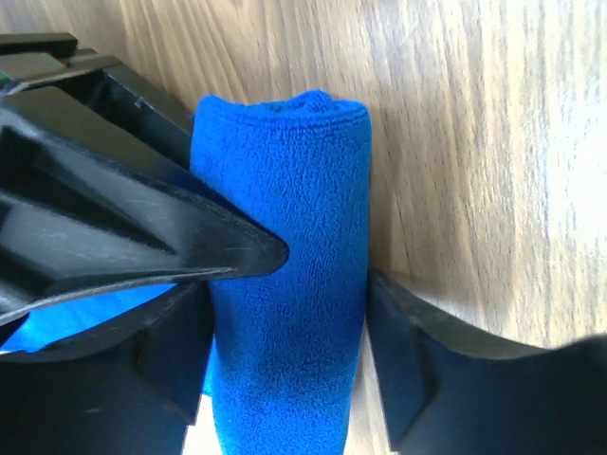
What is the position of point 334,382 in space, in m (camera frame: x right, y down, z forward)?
(0.010, 0.053, 0.131)

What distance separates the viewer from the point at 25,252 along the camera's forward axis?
10.9 centimetres

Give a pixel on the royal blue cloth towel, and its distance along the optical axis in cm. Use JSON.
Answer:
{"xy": [294, 191], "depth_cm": 10.4}

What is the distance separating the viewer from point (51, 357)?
0.198 ft

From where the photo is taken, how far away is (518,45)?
0.106 m

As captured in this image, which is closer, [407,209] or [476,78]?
[476,78]

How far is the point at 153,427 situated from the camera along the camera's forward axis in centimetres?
8.6

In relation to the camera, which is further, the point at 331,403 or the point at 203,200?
the point at 331,403

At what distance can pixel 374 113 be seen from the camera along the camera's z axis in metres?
0.128

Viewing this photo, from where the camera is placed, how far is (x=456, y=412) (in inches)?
2.47

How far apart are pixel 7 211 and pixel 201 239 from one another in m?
0.053

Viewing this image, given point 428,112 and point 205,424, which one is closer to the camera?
point 428,112

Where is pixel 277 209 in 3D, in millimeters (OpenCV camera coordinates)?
(-8, -7, 106)

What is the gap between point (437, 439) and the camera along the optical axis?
7.4 centimetres

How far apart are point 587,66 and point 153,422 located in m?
0.147

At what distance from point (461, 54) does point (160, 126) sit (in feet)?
0.329

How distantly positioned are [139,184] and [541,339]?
5.72 inches

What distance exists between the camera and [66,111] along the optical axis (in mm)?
92
